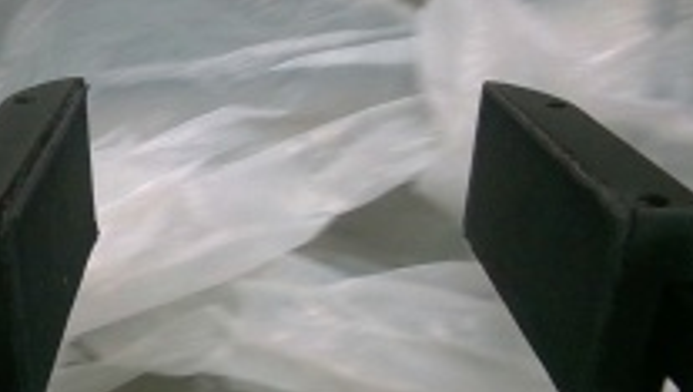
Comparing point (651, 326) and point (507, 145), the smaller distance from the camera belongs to point (651, 326).
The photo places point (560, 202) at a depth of 4 inches.
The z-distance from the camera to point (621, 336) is 3 inches.
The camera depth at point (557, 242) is 4 inches.
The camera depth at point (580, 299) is 3 inches.
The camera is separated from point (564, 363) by 4 inches.
